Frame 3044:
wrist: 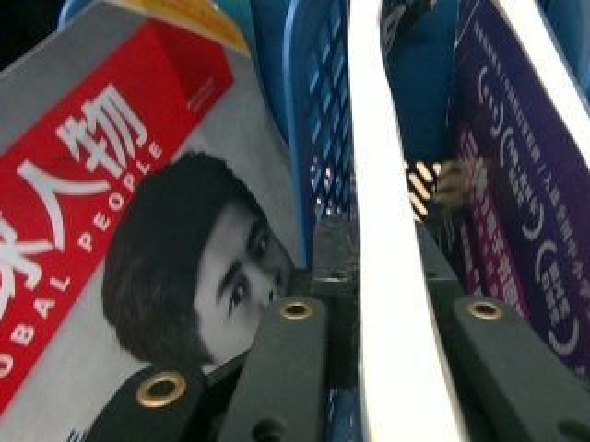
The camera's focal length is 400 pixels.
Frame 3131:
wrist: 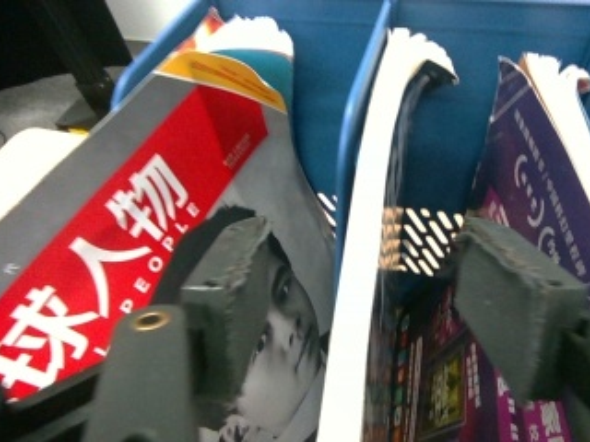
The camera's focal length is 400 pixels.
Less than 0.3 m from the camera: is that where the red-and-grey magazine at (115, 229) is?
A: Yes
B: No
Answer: A: Yes
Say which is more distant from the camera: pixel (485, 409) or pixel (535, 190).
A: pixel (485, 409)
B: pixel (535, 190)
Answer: A: pixel (485, 409)
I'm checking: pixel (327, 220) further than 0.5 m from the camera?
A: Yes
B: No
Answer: B: No
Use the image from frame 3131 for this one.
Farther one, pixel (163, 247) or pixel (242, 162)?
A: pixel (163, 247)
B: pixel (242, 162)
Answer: B: pixel (242, 162)
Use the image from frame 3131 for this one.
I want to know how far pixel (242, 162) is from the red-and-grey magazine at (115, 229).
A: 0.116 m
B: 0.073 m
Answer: B: 0.073 m
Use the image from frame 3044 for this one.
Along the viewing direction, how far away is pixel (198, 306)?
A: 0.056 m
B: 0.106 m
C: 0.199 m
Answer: C: 0.199 m
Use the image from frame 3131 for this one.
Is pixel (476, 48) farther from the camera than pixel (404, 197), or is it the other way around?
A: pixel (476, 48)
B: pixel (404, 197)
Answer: B: pixel (404, 197)
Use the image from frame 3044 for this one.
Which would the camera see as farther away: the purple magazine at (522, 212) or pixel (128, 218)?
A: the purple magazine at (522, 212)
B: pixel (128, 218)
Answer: B: pixel (128, 218)
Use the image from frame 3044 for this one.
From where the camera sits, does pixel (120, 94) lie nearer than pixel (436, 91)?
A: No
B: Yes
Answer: B: Yes
